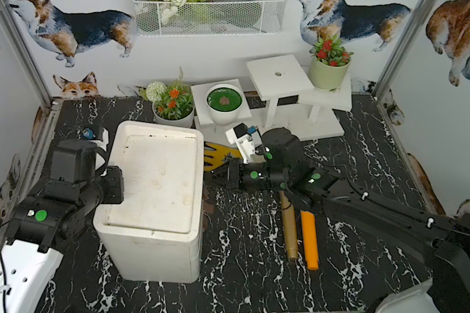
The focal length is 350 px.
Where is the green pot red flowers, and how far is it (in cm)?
(329, 61), 97.2 cm
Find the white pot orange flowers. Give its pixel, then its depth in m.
(173, 103), 0.977 m
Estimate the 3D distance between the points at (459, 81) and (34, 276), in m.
1.046
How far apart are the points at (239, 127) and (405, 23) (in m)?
0.700
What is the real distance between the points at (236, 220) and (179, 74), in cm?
46.5
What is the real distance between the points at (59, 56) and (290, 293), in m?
0.968
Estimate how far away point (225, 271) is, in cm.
86.4
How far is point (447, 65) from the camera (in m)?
0.944
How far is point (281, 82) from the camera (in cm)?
96.5
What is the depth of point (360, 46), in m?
1.115
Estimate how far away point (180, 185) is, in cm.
73.9
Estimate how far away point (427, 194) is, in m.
1.043
